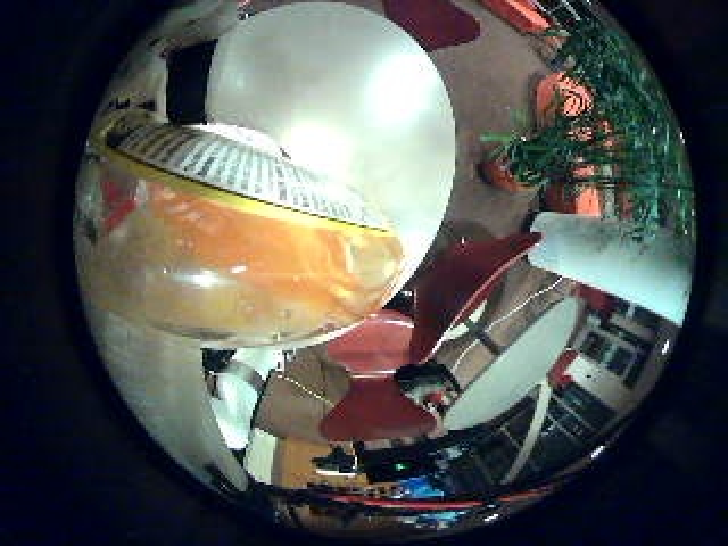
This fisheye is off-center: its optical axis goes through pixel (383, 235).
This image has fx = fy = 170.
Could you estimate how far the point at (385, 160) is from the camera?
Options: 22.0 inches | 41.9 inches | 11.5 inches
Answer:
11.5 inches
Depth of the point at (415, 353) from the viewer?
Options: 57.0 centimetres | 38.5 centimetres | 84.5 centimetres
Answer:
38.5 centimetres
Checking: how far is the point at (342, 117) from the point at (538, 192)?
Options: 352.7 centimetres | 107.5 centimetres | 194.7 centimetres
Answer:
194.7 centimetres
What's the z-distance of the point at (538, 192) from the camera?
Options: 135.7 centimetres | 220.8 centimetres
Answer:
135.7 centimetres
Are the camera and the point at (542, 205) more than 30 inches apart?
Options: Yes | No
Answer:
Yes
